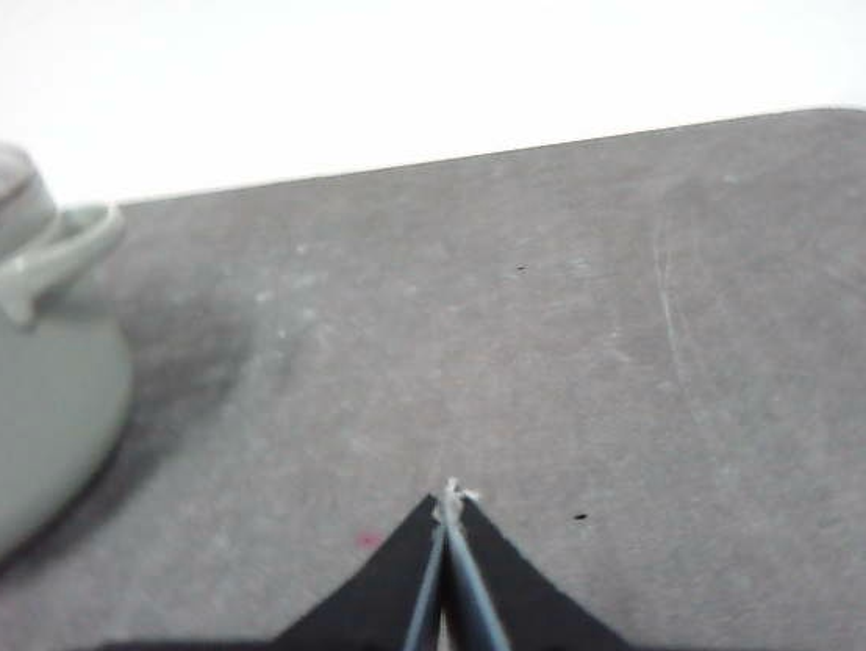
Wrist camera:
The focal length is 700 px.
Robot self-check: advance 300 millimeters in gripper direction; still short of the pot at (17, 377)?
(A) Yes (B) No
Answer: B
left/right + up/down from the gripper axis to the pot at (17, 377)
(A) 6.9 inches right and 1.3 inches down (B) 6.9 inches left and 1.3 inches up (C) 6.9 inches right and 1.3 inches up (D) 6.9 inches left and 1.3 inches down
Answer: D
